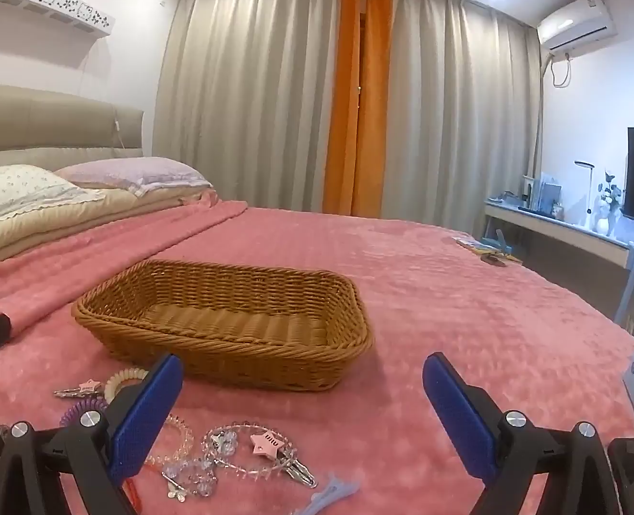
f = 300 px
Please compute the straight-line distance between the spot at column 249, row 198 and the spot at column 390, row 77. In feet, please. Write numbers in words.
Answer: five feet
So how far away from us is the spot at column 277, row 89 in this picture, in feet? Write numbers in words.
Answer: six feet
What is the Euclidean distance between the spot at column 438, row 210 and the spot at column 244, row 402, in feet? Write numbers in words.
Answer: seven feet
